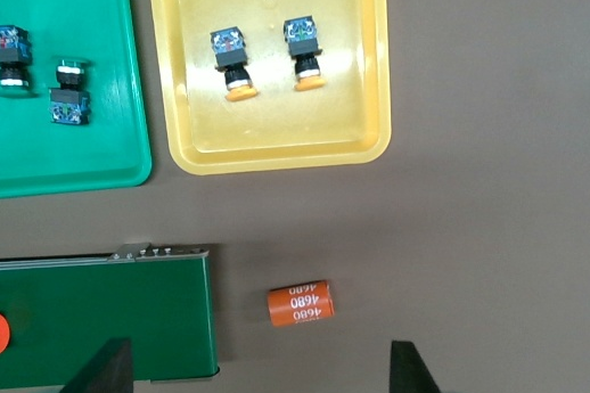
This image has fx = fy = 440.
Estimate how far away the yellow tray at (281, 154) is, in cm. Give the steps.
True span ≈ 26.8 cm
Opposite edges: (157, 46), (387, 36)
Span in the image = √((387 - 157)² + (46 - 36)²) = 230 px
Depth = focal length × true span / span in the image = 440 × 26.8 / 230 = 51.3 cm
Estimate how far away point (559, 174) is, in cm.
56.6
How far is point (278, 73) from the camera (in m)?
0.537
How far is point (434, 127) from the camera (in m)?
0.551
